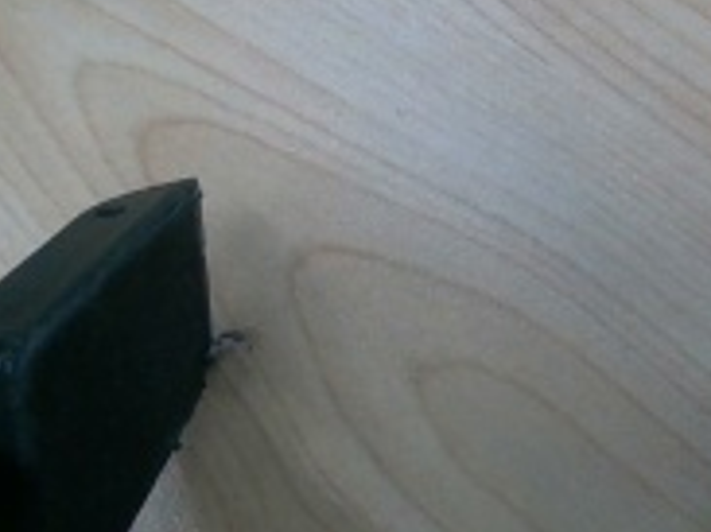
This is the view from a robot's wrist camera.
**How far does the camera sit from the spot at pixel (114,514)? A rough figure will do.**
3 inches

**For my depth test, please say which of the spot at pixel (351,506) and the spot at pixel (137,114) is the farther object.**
the spot at pixel (137,114)

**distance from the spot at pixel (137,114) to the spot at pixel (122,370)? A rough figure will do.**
2 inches

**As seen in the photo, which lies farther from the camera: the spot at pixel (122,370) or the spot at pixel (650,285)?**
the spot at pixel (650,285)

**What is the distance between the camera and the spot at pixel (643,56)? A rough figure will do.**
5 inches

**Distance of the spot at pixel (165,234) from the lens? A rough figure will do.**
3 inches

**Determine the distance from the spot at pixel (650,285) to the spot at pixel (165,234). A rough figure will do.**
2 inches

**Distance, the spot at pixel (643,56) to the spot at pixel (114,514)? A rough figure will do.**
3 inches

